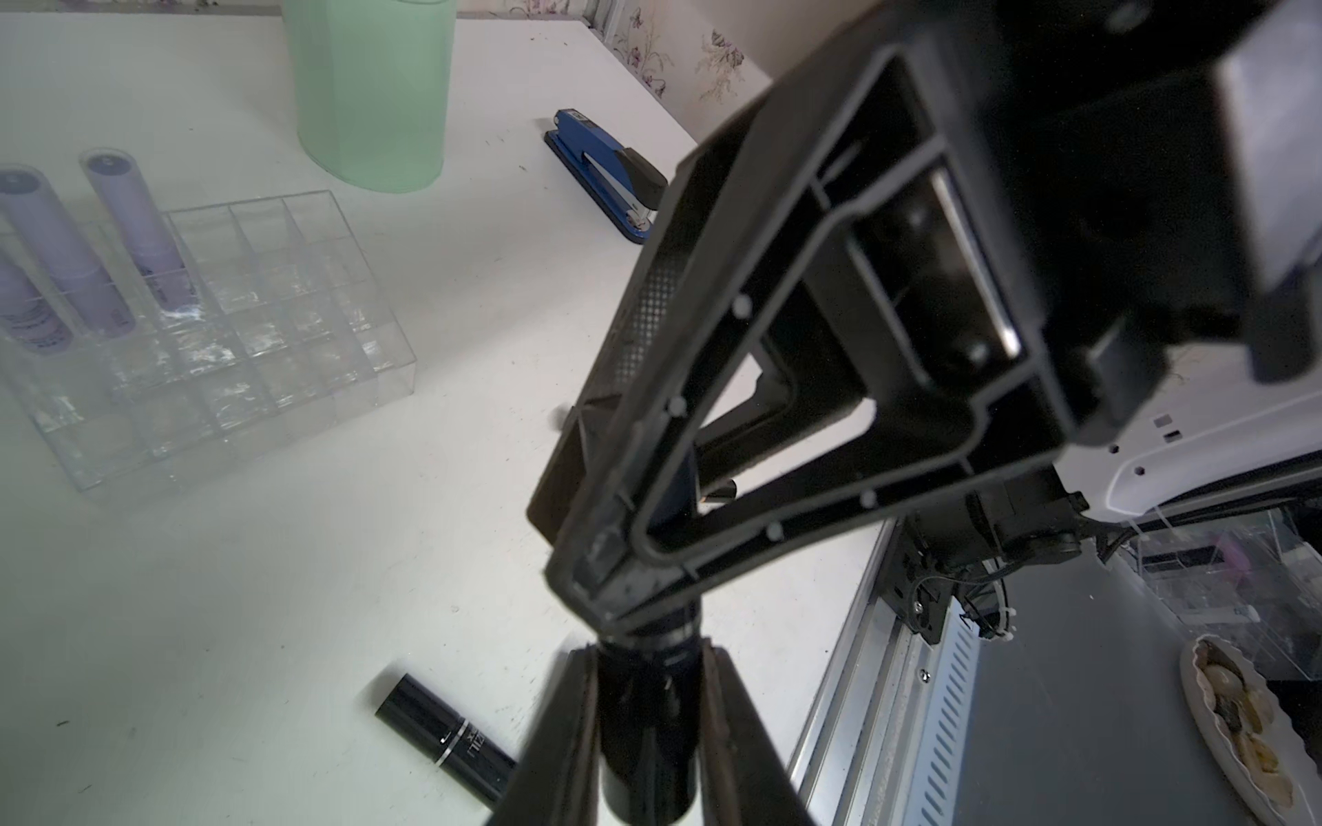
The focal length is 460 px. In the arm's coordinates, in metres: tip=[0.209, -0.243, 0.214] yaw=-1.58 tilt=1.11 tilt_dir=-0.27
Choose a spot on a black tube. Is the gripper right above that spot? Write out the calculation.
Black tube: pixel (447, 738)
Where the gripper would land: (652, 669)
Offset right in the image ≈ -0.013 m
Offset up in the image ≈ -0.012 m
Image right, in the arm's axes = (cos(yaw), sin(yaw)) = (cos(-1.58), sin(-1.58)) = (-0.009, -1.000)
Image up, in the arm's axes = (-sin(yaw), cos(yaw)) = (1.000, -0.009)
Move = offset right × image right + offset up × image up = -0.013 × (-0.009, -1.000) + (-0.012) × (1.000, -0.009) = (-0.012, 0.013) m
Target = tip + move = (0.209, -0.243) + (-0.012, 0.013) = (0.197, -0.230) m
Length of the move = √((-0.012)² + 0.013²) = 0.018 m
Lined up (within 0.02 m)? 0.018 < 0.02, so yes
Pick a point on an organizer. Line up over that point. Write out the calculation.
Organizer: pixel (231, 376)
Where the gripper would land: (652, 669)
Offset right in the image ≈ -0.164 m
Offset up in the image ≈ 0.151 m
Image right, in the arm's axes = (cos(yaw), sin(yaw)) = (cos(-1.58), sin(-1.58)) = (-0.009, -1.000)
Image up, in the arm's axes = (-sin(yaw), cos(yaw)) = (1.000, -0.009)
Move = offset right × image right + offset up × image up = -0.164 × (-0.009, -1.000) + 0.151 × (1.000, -0.009) = (0.152, 0.163) m
Target = tip + move = (0.209, -0.243) + (0.152, 0.163) = (0.361, -0.080) m
Length of the move = √(0.152² + 0.163²) = 0.223 m
Already lined up (within 0.02 m)? 0.223 ≥ 0.02, so no
